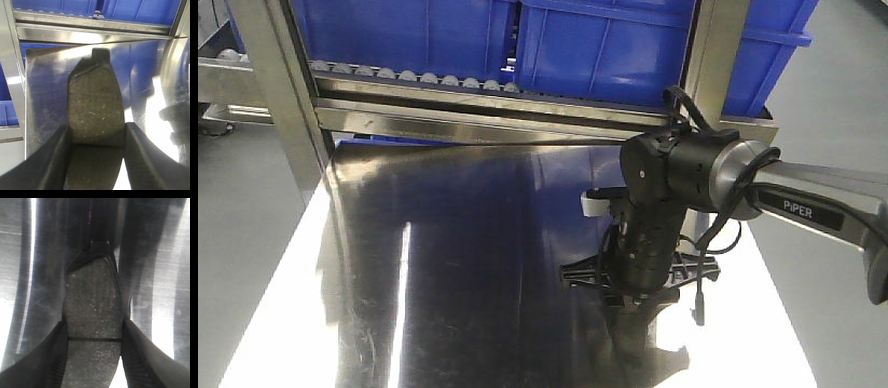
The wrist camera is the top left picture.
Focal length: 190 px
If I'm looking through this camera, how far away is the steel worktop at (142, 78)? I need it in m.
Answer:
Maybe 0.534 metres.
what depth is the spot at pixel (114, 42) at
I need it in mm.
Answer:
Depth: 676 millimetres.
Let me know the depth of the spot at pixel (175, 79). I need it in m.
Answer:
It's about 0.546 metres away.
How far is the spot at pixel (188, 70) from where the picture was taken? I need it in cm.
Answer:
Maybe 58.6 centimetres.
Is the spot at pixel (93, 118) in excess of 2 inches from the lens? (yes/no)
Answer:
yes
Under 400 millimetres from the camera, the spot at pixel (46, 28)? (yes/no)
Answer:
no
